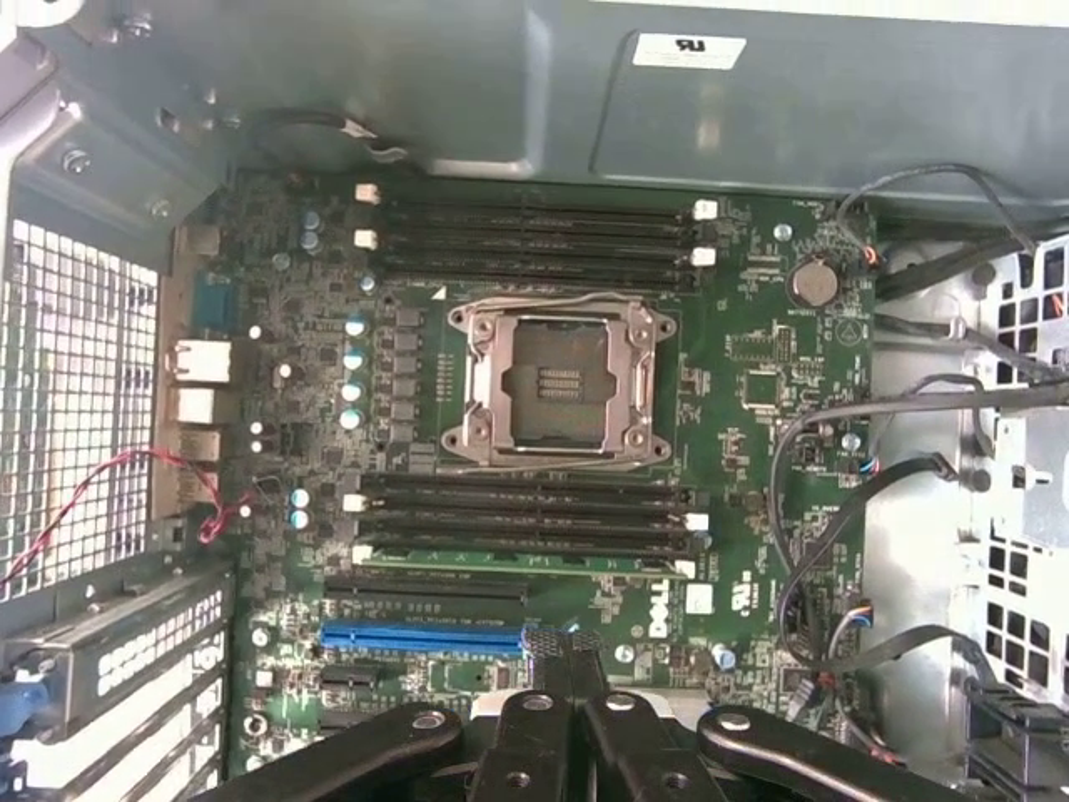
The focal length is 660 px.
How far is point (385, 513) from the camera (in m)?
0.29
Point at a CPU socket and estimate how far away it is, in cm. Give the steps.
Location: (558, 388)
Endpoints: (466, 381), (653, 381)
Span in the image = 653 − 466 = 187 px
Physical span ≈ 8.4 cm
Distance from the camera = focal length × physical span ÷ span in the image = 660 × 8.4 ÷ 187 = 29.6 cm
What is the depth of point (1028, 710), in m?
0.24
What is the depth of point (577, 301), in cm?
29.9
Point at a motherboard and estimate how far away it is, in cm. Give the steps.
Location: (521, 393)
Endpoints: (222, 475), (778, 429)
Span in the image = √((778 − 222)² + (475 − 429)²) = 558 px
Physical span ≈ 25.3 cm
Distance from the camera = focal length × physical span ÷ span in the image = 660 × 25.3 ÷ 558 = 29.9 cm
